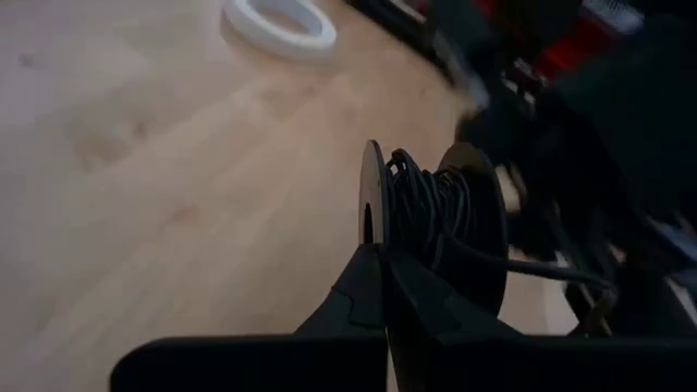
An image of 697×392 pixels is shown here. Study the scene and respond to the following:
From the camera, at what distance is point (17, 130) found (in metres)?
0.173

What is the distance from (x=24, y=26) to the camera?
0.701ft

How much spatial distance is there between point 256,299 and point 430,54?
1.493 feet

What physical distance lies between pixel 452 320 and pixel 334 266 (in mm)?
156

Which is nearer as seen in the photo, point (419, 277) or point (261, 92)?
point (419, 277)

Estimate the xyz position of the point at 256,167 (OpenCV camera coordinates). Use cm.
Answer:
(-6.3, -2.1, 23.3)

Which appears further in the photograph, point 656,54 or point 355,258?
point 656,54

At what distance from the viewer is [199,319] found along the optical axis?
16.0 cm

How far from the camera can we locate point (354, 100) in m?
0.348

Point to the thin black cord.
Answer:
[428,205]

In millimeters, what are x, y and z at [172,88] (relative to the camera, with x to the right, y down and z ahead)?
(-123, -76, 241)

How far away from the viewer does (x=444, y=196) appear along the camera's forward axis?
0.412 feet

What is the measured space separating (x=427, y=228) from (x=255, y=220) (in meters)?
0.122

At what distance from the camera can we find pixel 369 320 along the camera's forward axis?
0.062 meters

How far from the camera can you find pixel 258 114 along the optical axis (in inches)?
10.47

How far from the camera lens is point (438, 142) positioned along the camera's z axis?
14.85 inches

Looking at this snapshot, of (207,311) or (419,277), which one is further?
(207,311)

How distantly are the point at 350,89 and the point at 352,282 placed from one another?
307 mm
